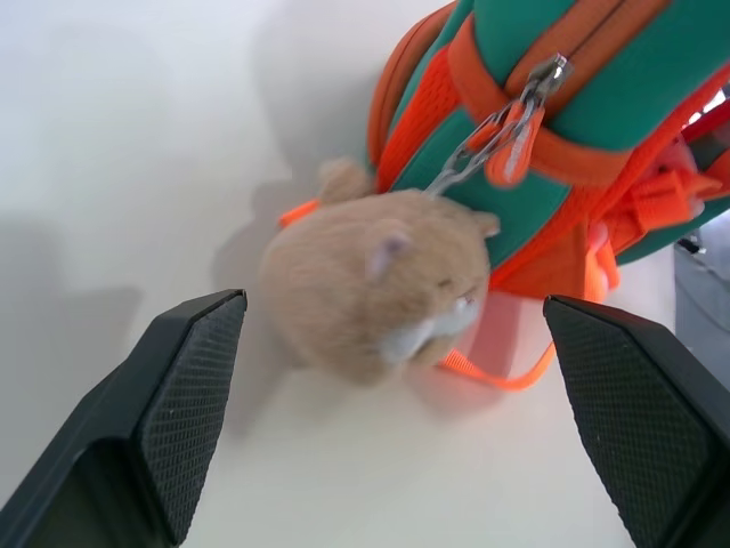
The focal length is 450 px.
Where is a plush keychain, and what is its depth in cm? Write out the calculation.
Position in the image: (373, 282)
Edges: (273, 241), (477, 318)
Size in the image = sqrt((477 - 273)^2 + (318 - 241)^2) = 218 px
Real size ≈ 6.6 cm
Distance from the camera = focal length * real size / size in the image = 450 * 6.6 / 218 = 13.6 cm
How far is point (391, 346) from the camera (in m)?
0.124
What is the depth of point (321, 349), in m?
0.129
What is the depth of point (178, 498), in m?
0.068
